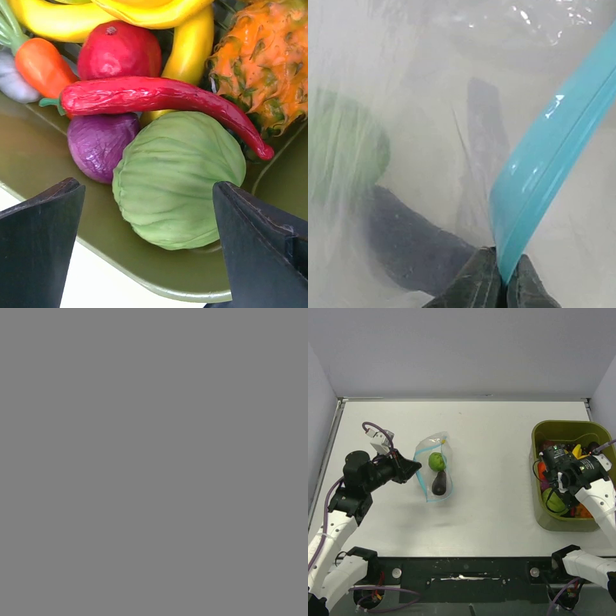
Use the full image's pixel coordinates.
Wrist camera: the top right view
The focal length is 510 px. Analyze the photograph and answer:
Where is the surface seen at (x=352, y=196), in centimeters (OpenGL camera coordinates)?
(-6.9, -2.8, -33.7)

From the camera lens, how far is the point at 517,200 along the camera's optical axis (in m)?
0.12

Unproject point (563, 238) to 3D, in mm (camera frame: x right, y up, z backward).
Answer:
(84, -69, -408)

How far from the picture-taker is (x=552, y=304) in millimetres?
98

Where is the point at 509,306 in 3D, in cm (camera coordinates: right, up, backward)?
(1.0, -3.1, -10.2)

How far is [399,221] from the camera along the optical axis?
1.071ft

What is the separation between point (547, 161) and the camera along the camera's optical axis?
0.13m

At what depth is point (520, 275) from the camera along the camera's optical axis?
0.387ft

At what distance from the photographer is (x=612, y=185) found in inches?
17.60

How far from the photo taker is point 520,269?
0.12 meters

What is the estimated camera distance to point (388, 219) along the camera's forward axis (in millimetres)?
329

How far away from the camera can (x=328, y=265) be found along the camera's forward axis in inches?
12.75

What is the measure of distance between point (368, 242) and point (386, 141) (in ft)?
0.21
